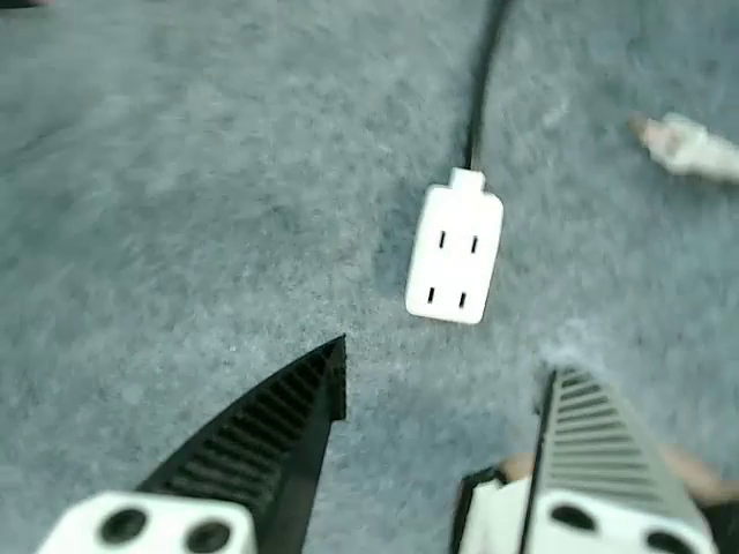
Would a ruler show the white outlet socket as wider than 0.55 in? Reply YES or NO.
YES
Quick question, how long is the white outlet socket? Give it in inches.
approx. 2 in
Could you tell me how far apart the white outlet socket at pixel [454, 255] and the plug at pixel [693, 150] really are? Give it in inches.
approx. 3 in
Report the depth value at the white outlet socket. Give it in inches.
approx. 8 in
